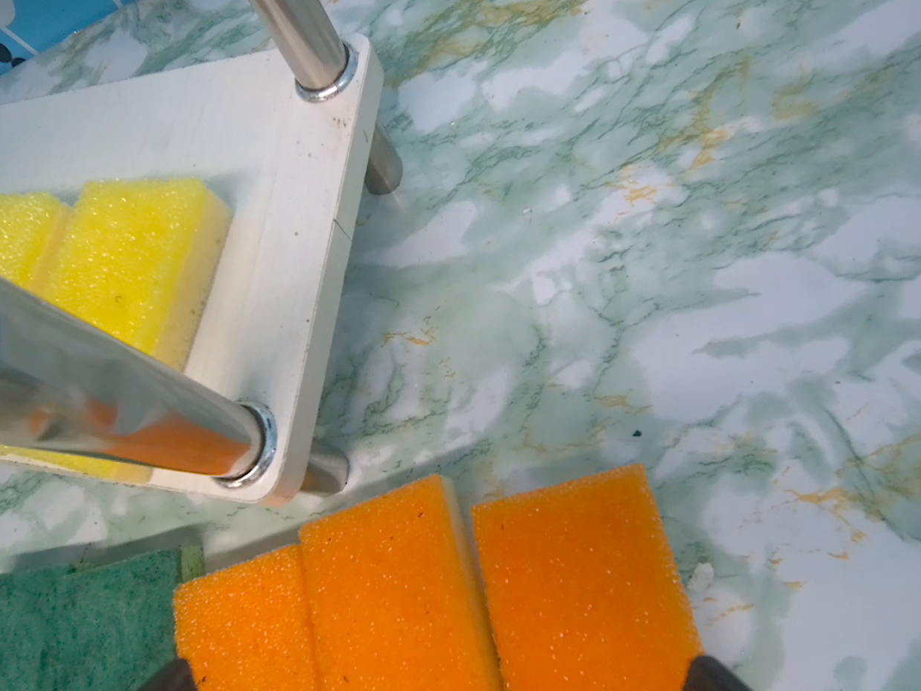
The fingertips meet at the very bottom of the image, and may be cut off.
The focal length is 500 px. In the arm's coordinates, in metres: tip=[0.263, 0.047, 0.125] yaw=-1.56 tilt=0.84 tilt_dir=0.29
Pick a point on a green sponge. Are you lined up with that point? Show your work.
Green sponge: at (68, 639)
Going straight down, the gripper lands at: (511, 634)
Error right in the image ~ -0.216 m
Error up in the image ~ -0.008 m
Image right, in the arm's axes = (cos(yaw), sin(yaw)) = (cos(-1.56), sin(-1.56)) = (0.011, -1.000)
Image up, in the arm's axes = (-sin(yaw), cos(yaw)) = (1.000, 0.011)
Move = error right * image right + error up * image up = -0.216 * (0.011, -1.000) + (-0.008) * (1.000, 0.011) = (-0.010, 0.216) m
Goal = tip + move = (0.263, 0.047) + (-0.010, 0.216) = (0.253, 0.263) m
Length of the move = sqrt((-0.010)**2 + 0.216**2) = 0.216 m
Lined up (within 0.02 m)? 0.216 >= 0.02, so no
